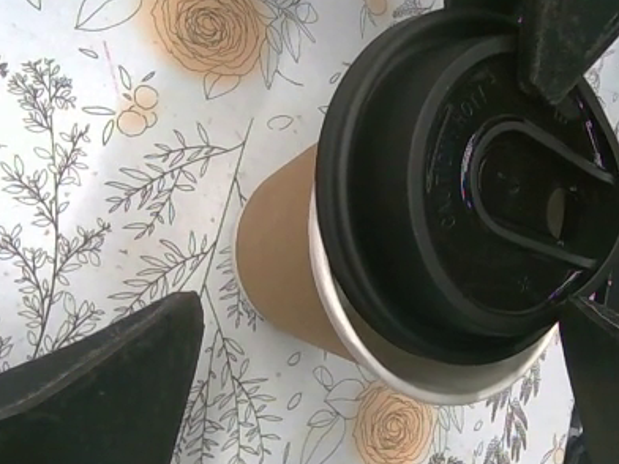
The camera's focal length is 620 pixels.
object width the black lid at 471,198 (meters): 0.076
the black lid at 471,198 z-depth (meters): 0.134
